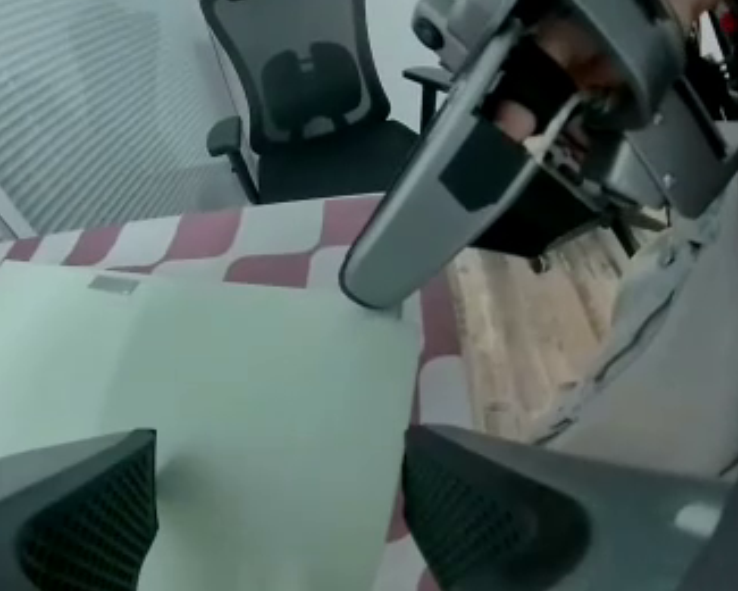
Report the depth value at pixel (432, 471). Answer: 78 millimetres
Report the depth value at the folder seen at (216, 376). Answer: 123 millimetres
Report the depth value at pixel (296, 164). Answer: 1014 millimetres
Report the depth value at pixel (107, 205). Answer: 601 millimetres
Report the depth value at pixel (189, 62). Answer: 894 millimetres
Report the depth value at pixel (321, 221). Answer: 271 millimetres
